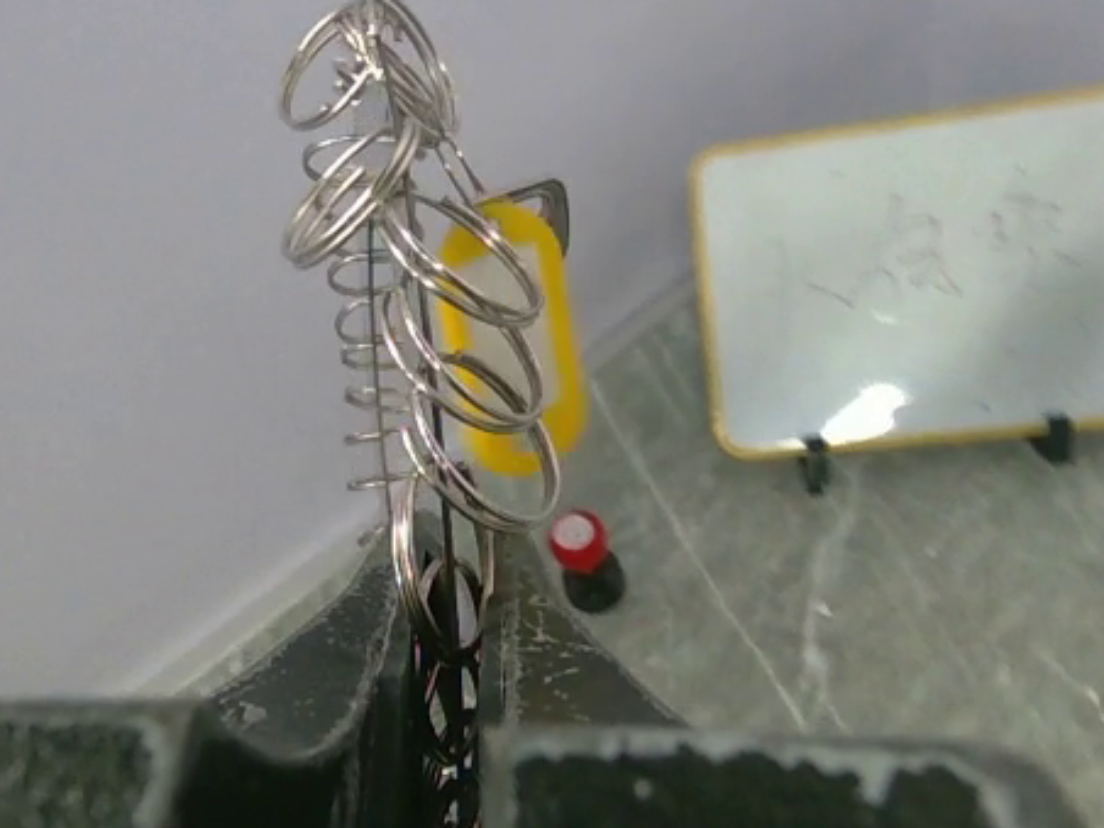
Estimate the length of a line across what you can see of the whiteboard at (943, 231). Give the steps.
True span ≈ 21.1 cm
Edge pixels: (930, 116), (968, 439)
Apparent span = √((968 − 930)² + (439 − 116)²) = 325 px
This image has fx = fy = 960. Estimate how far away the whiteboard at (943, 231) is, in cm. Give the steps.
Depth = focal length × true span / apparent span = 960 × 21.1 / 325 = 62.3 cm
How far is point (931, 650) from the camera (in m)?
0.56
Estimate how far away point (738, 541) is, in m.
0.63
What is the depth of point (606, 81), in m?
0.62
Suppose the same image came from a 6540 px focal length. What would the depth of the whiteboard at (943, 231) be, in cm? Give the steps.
Depth = focal length × true span / apparent span = 6540 × 21.1 / 325 = 424.6 cm
